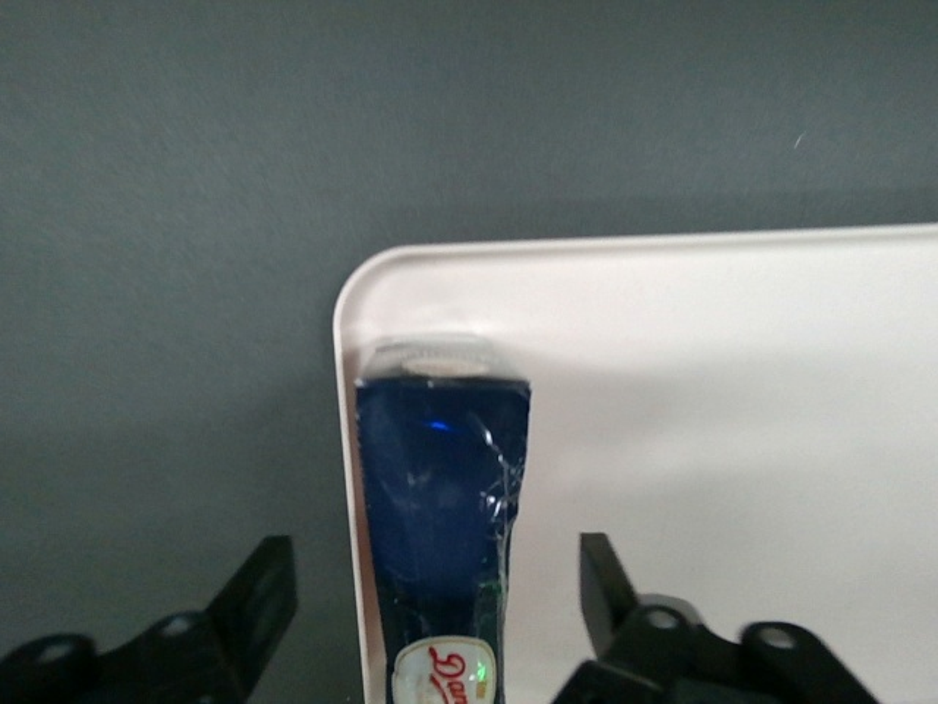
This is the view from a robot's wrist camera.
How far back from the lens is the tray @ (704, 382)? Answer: 7.5 inches
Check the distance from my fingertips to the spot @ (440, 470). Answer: 1.0 inches
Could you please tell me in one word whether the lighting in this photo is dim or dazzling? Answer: Dim
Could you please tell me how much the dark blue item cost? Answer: Can't tell from the photo
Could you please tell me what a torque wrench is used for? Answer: Tightening bolts to a set torque
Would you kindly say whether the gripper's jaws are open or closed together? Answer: Open, spread apart
